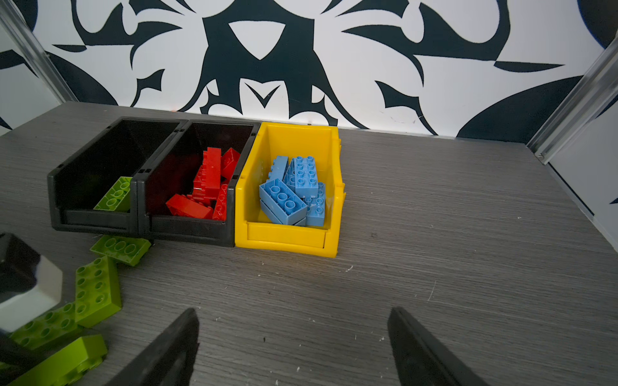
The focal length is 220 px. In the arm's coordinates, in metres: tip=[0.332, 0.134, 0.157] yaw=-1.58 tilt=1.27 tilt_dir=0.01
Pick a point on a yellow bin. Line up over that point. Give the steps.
Yellow bin: pixel (284, 237)
Spot straight below the gripper: (303, 379)
Gap right in the image ~ -0.017 m
Gap up in the image ~ 0.115 m
Image right, in the arm's axes = (cos(yaw), sin(yaw)) = (cos(-1.58), sin(-1.58)) = (-0.009, -1.000)
Image up, in the arm's axes = (-sin(yaw), cos(yaw)) = (1.000, -0.009)
Move = gap right * image right + gap up * image up = -0.017 * (-0.009, -1.000) + 0.115 * (1.000, -0.009) = (0.115, 0.016) m
Target = tip + move = (0.332, 0.134) + (0.115, 0.016) = (0.447, 0.150) m
Length of the move = sqrt(0.115**2 + 0.016**2) = 0.116 m
Lined up before moving (within 0.02 m)? 0.116 >= 0.02, so no
